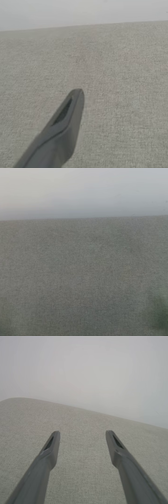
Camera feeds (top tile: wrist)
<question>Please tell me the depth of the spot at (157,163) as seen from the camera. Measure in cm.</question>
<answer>18.2</answer>
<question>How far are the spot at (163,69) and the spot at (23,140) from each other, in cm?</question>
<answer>17.3</answer>
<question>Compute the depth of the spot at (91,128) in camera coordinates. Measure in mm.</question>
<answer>220</answer>
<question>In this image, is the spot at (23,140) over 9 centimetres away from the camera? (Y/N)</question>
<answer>Y</answer>
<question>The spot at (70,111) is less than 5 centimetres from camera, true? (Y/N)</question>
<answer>N</answer>
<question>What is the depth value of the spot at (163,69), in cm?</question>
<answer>26.3</answer>
